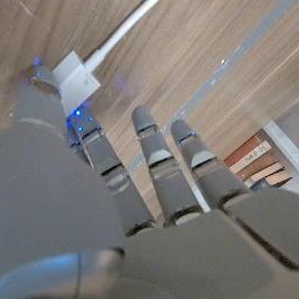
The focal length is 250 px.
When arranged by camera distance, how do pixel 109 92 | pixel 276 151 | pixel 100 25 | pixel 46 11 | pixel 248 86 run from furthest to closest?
pixel 276 151 → pixel 248 86 → pixel 109 92 → pixel 100 25 → pixel 46 11

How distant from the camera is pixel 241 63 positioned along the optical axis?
26.0cm

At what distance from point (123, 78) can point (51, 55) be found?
5.8 cm

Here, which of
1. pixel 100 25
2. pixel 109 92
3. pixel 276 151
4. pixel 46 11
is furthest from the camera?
pixel 276 151

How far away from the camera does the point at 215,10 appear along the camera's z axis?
0.183 metres

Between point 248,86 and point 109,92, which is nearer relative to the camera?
point 109,92

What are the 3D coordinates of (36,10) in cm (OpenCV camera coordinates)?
(-5.2, -5.8, 11.1)

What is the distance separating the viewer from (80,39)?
0.135m

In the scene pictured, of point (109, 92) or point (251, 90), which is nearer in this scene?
point (109, 92)

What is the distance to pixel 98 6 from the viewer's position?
129mm

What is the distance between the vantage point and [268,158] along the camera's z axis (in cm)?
47.1

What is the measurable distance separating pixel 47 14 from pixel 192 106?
0.179 metres

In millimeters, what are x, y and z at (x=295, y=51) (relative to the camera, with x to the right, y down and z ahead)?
(152, -95, 307)

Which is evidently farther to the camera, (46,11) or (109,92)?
(109,92)

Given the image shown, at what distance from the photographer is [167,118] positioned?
25.9 cm

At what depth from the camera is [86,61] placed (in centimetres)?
14.2

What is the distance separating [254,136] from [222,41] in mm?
306

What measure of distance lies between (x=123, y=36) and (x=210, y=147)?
0.915 ft

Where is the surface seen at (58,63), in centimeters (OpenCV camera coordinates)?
(-5.1, -4.4, 13.7)

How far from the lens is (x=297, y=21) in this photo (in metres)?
0.259

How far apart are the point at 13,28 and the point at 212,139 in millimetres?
311

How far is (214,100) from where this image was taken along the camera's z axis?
0.288 meters

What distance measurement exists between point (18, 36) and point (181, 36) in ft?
0.357
